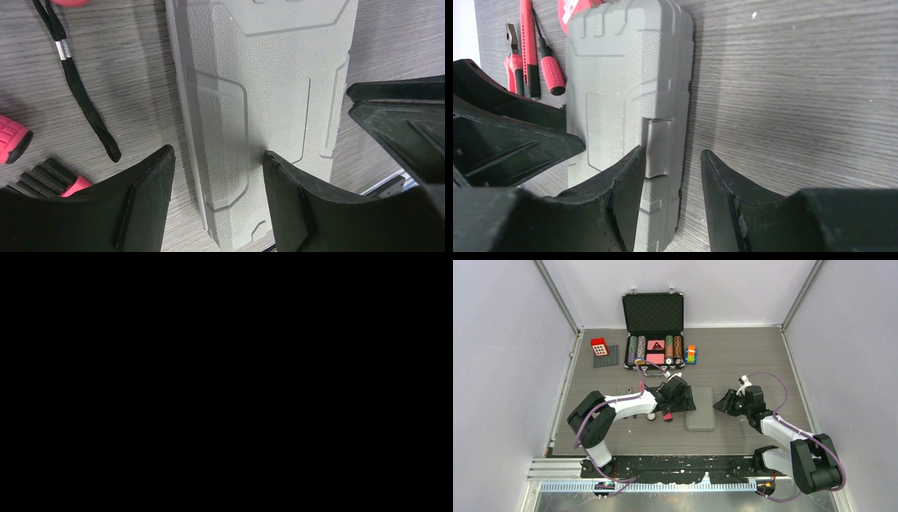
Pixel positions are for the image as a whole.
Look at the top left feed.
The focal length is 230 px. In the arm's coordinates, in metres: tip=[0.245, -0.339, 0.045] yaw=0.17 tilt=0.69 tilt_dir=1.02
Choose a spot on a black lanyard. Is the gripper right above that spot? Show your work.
Black lanyard: pixel (78, 89)
Where the gripper would land: (217, 154)
Offset right in the picture ≈ -0.071 m
Offset up in the picture ≈ 0.045 m
Picture right, in the arm's axes = (cos(yaw), sin(yaw)) = (cos(0.17), sin(0.17)) = (0.986, 0.169)
Picture up, in the arm's axes = (-sin(yaw), cos(yaw)) = (-0.169, 0.986)
Move = offset right * picture right + offset up * picture up = -0.071 * (0.986, 0.169) + 0.045 * (-0.169, 0.986) = (-0.078, 0.032) m
Goal = tip + move = (0.245, -0.339) + (-0.078, 0.032) = (0.167, -0.307) m
Distance to move = sqrt((-0.078)^2 + 0.032^2) = 0.084 m
Lined up (within 0.02 m)? 0.084 >= 0.02, so no
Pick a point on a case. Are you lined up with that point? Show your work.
Case: pixel (262, 78)
Where the gripper would land: (217, 154)
Offset right in the picture ≈ 0.021 m
Offset up in the picture ≈ 0.050 m
Picture right, in the arm's axes = (cos(yaw), sin(yaw)) = (cos(0.17), sin(0.17)) = (0.986, 0.169)
Picture up, in the arm's axes = (-sin(yaw), cos(yaw)) = (-0.169, 0.986)
Move = offset right * picture right + offset up * picture up = 0.021 * (0.986, 0.169) + 0.050 * (-0.169, 0.986) = (0.012, 0.053) m
Goal = tip + move = (0.245, -0.339) + (0.012, 0.053) = (0.257, -0.286) m
Distance to move = sqrt(0.012^2 + 0.053^2) = 0.054 m
Lined up (within 0.02 m)? 0.054 >= 0.02, so no
